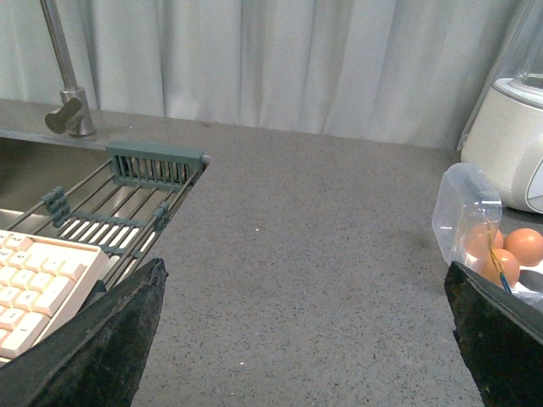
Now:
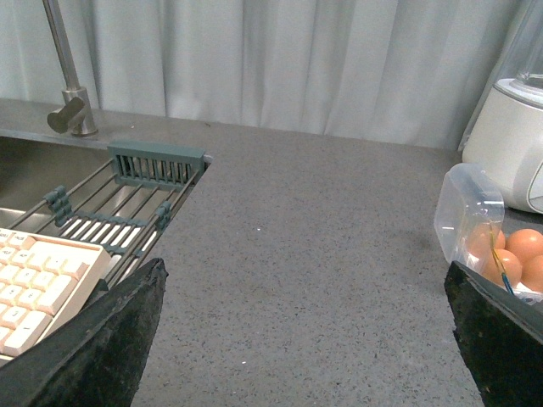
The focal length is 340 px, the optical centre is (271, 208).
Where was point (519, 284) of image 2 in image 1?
[517, 284]
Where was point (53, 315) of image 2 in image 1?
[50, 316]
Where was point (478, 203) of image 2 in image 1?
[476, 203]
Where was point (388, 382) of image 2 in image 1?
[386, 383]
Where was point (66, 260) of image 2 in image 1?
[64, 261]
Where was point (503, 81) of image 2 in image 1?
[501, 81]
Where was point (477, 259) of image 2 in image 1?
[475, 259]
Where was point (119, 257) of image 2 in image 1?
[117, 258]
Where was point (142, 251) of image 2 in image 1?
[141, 252]
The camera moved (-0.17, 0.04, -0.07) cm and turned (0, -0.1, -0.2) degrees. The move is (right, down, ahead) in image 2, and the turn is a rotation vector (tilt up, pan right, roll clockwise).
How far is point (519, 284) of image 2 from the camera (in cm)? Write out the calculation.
Match in image 1: (517, 284)
Lens distortion: small
Without the rotation = (517, 284) rotated by (0, 0.1, 0.2) degrees = (518, 285)
Disparity in x = 518 - 519 = -1 px, too small to triangulate
Estimated depth: about 35.6 cm
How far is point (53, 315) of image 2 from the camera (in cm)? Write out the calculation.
Match in image 1: (50, 316)
Lens distortion: small
Without the rotation = (50, 316) rotated by (0, 0.1, 0.2) degrees = (50, 315)
Disparity in x = 50 - 53 = -3 px, too small to triangulate
Estimated depth: about 29.3 cm
